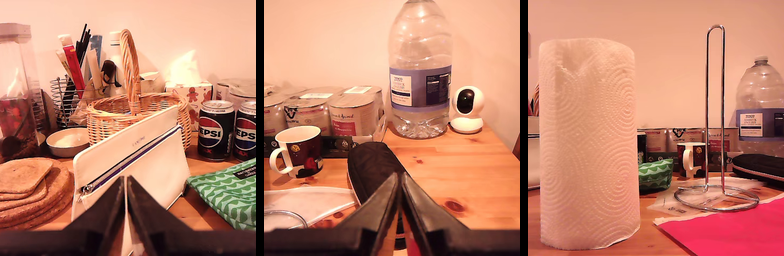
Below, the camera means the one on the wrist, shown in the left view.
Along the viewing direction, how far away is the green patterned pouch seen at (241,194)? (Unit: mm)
It's about 352 millimeters away.
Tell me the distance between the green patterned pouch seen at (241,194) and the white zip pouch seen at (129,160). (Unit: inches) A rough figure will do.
approx 7 inches
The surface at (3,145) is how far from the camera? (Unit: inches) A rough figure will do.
Somewhere near 20 inches.
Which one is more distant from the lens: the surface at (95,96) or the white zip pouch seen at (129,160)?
The surface at (95,96) is farther.
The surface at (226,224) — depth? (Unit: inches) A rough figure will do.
Estimated at 13 inches.
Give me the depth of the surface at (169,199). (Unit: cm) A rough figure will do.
Its depth is about 36 centimeters.
